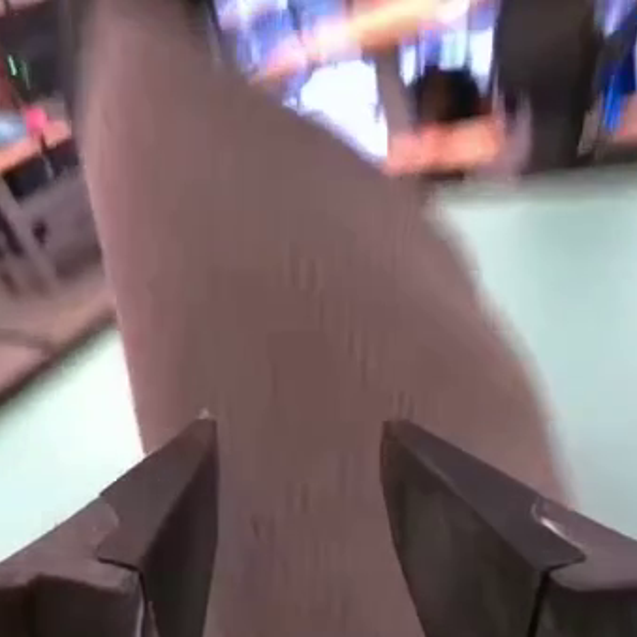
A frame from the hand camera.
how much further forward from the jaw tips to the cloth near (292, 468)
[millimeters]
About 30 millimeters along the axis.
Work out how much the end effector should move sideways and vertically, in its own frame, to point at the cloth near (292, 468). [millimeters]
Move the gripper 2 millimeters to the right and 23 millimeters down.
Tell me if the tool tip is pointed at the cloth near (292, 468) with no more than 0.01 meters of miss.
no
